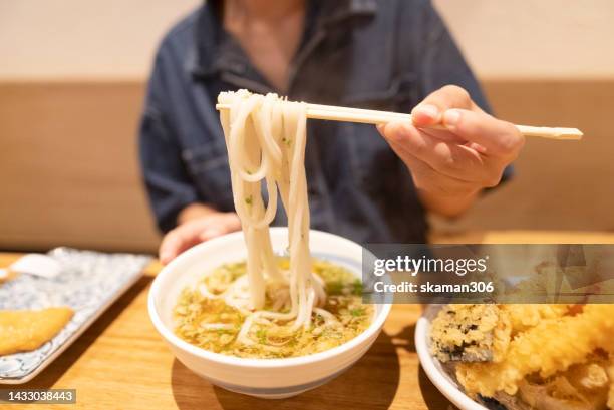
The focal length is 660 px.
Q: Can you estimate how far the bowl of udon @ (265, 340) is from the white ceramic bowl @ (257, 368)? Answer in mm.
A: about 54 mm
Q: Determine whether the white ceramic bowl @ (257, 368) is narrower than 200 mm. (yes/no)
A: yes
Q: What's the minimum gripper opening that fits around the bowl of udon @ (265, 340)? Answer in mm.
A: about 155 mm
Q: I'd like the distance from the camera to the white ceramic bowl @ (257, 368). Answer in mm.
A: about 367 mm
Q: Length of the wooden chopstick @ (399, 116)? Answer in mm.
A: about 223 mm
